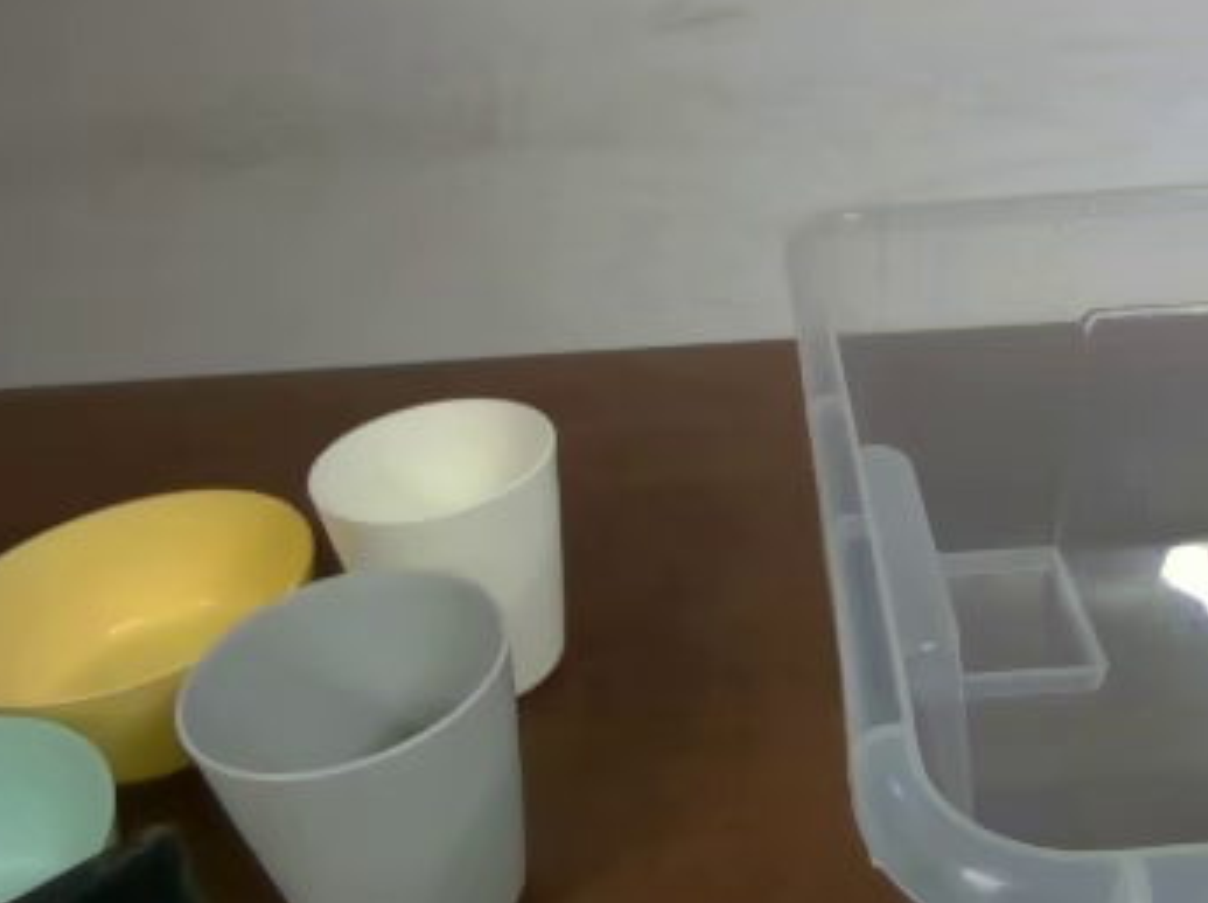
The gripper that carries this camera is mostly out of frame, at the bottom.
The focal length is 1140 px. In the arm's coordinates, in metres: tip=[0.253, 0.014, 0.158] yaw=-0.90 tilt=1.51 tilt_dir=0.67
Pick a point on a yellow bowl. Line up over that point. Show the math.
Yellow bowl: at (71, 635)
Spot straight below the gripper: below the image
Offset right in the image ≈ -0.255 m
Offset up in the image ≈ 0.255 m
Image right, in the arm's axes = (cos(yaw), sin(yaw)) = (cos(-0.90), sin(-0.90)) = (0.622, -0.783)
Image up, in the arm's axes = (-sin(yaw), cos(yaw)) = (0.783, 0.622)
Move = offset right · image right + offset up · image up = -0.255 · (0.622, -0.783) + 0.255 · (0.783, 0.622) = (0.041, 0.358) m
Goal = tip + move = (0.253, 0.014) + (0.041, 0.358) = (0.294, 0.372) m
Length of the move = √(0.041² + 0.358²) = 0.360 m
Lined up already (within 0.02 m)? 0.360 ≥ 0.02, so no
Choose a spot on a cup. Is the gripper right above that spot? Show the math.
Cup: at (435, 481)
Spot straight below the gripper: below the image
Offset right in the image ≈ -0.115 m
Offset up in the image ≈ 0.262 m
Image right, in the arm's axes = (cos(yaw), sin(yaw)) = (cos(-0.90), sin(-0.90)) = (0.622, -0.783)
Image up, in the arm's axes = (-sin(yaw), cos(yaw)) = (0.783, 0.622)
Move = offset right · image right + offset up · image up = -0.115 · (0.622, -0.783) + 0.262 · (0.783, 0.622) = (0.134, 0.253) m
Goal = tip + move = (0.253, 0.014) + (0.134, 0.253) = (0.387, 0.267) m
Length of the move = √(0.134² + 0.253²) = 0.286 m
Lined up (within 0.02 m)? 0.286 ≥ 0.02, so no
